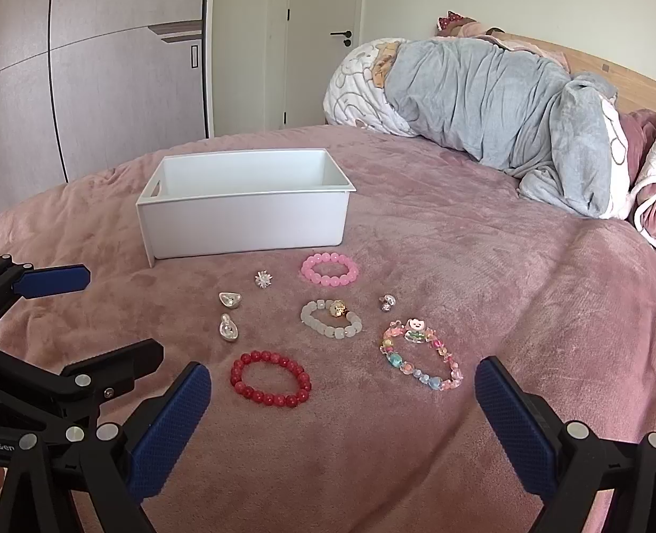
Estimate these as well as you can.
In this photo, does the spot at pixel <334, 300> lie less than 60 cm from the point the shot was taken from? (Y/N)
Y.
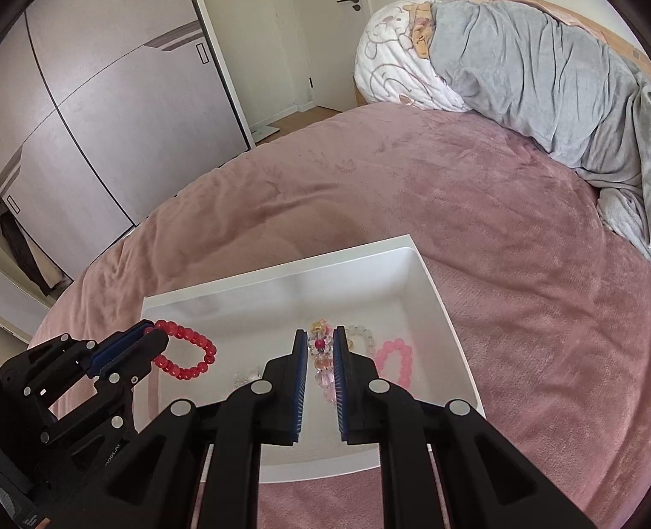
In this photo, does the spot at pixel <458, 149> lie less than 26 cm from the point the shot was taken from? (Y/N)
N.
